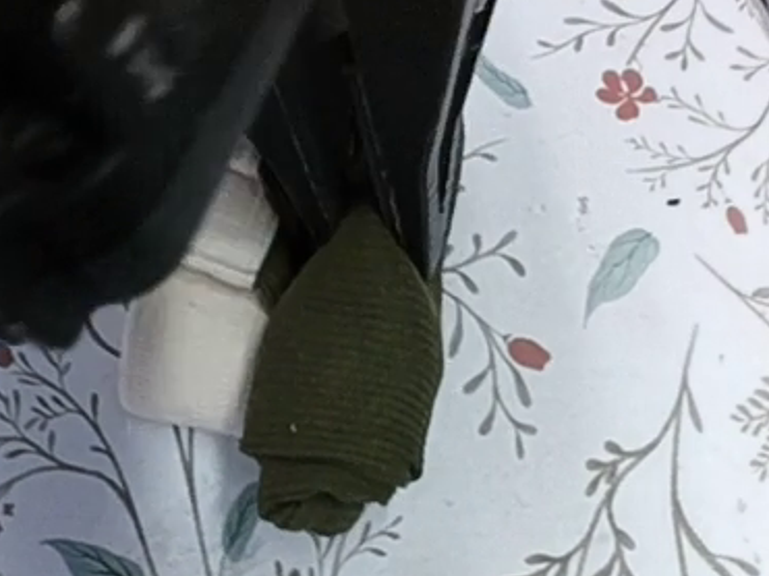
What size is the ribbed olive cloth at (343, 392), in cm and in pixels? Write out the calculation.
True size ≈ 6.2 cm
Edges: (315, 530), (379, 220)
Size in the image = √((379 - 315)² + (530 - 220)²) = 317 px
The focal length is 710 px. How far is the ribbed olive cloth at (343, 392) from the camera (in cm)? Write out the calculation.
Distance = focal length × true size / size in the image = 710 × 6.2 / 317 = 13.9 cm
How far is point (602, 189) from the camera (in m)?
0.171
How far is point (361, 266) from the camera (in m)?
0.137
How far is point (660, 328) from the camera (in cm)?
15.5
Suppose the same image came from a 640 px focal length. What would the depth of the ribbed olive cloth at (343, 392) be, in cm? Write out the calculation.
Distance = focal length × true size / size in the image = 640 × 6.2 / 317 = 12.5 cm
